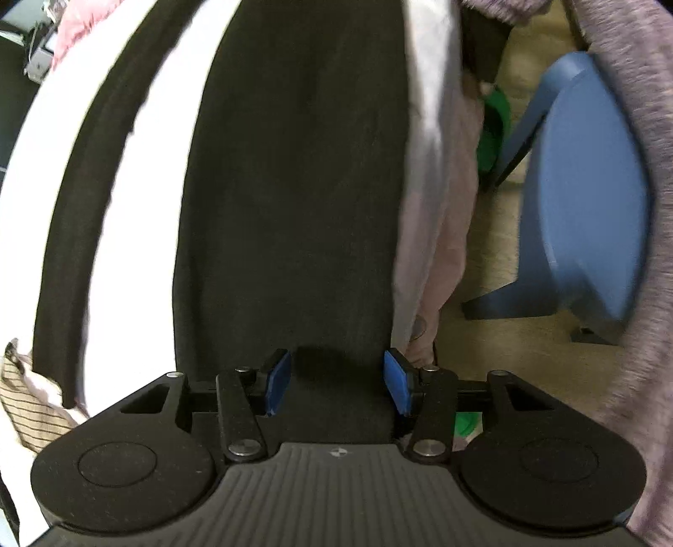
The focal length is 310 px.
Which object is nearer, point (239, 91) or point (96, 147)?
point (239, 91)

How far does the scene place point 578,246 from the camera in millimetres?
166

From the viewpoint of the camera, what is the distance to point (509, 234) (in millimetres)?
577

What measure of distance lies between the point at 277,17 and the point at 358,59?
0.281ft

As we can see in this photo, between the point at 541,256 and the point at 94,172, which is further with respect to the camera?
the point at 94,172

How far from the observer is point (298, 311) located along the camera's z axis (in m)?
0.184

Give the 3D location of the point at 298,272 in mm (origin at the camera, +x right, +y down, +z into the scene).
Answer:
(-25, -4, 190)

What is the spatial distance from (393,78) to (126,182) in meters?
0.278

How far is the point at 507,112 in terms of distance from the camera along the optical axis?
520 mm

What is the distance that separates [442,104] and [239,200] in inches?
6.36

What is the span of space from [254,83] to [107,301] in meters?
0.251

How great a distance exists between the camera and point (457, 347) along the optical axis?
1.949 ft

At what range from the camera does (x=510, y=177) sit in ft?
1.887

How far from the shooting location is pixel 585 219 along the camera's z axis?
16.4cm

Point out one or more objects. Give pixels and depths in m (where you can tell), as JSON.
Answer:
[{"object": "blue plastic stool", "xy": [581, 202], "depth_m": 0.165}, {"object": "striped cloth", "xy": [30, 404]}]

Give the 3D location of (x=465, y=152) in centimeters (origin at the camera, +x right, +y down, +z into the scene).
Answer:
(14.9, -15.0, 32.8)

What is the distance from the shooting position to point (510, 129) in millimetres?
530

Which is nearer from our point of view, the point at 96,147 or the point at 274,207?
the point at 274,207
